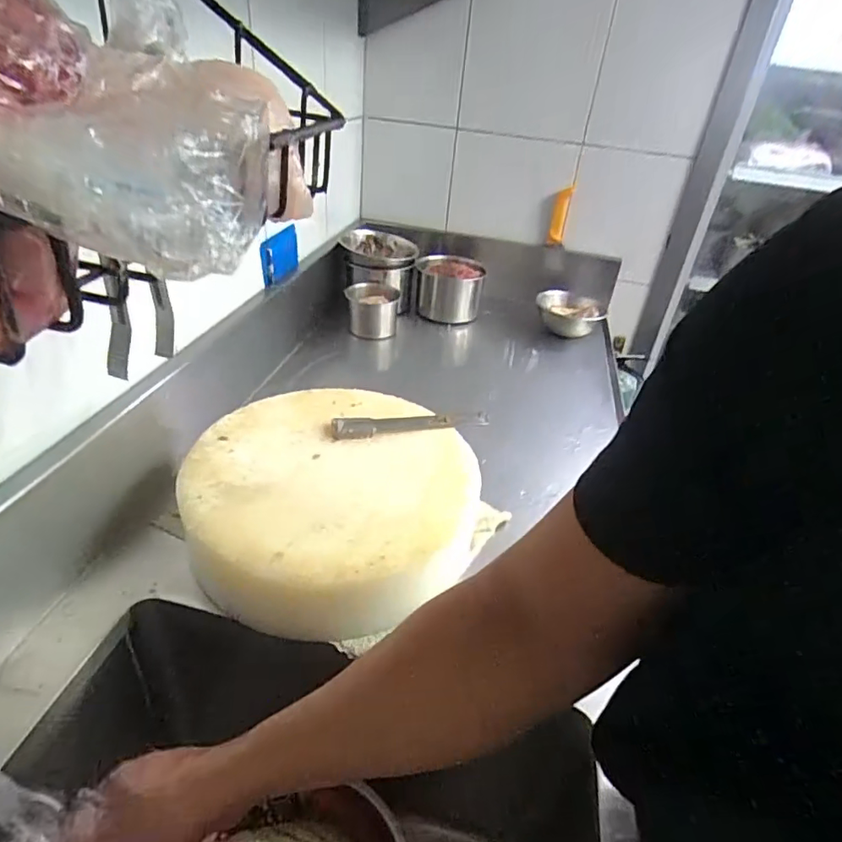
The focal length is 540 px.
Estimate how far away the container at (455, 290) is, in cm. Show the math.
Edges: (451, 255), (451, 325)
Real size ≈ 17.6 cm
Apparent size = 325 − 255 = 70 px
Depth = focal length × real size ÷ apparent size = 540 × 17.6 ÷ 70 = 135.8 cm
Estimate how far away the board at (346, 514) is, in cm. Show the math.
Edges: (177, 506), (480, 506)
Real size ≈ 39.3 cm
Apparent size = 480 − 177 = 303 px
Depth = focal length × real size ÷ apparent size = 540 × 39.3 ÷ 303 = 70.0 cm
